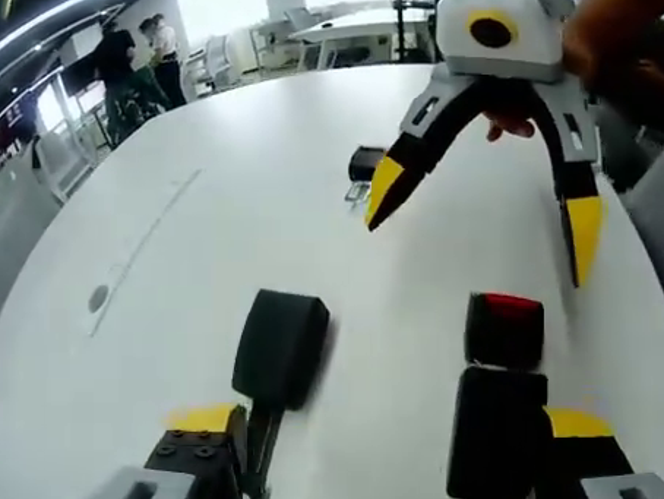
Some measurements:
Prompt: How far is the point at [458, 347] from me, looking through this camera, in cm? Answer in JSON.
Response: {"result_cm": 18.2}

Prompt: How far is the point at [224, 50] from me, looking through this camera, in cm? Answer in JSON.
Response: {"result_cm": 345.6}

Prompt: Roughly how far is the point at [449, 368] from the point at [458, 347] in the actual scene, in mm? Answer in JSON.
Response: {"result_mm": 16}

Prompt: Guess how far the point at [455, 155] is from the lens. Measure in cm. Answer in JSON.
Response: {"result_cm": 32.4}

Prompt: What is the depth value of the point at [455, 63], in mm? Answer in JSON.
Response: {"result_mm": 164}

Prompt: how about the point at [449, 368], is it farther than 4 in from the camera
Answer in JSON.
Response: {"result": true}

